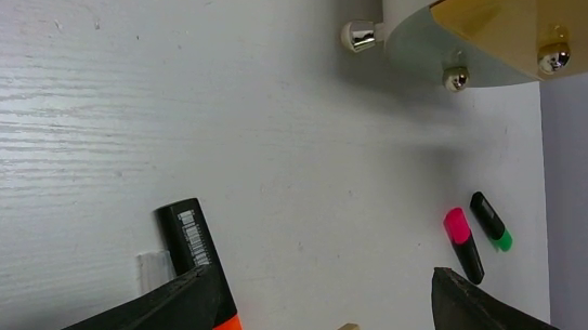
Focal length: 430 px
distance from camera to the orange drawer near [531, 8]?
9.9 inches
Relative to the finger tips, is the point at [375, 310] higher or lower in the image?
lower
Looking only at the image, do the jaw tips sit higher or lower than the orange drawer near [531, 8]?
lower
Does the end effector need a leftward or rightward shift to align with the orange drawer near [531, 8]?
right
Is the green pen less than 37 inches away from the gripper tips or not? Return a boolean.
true
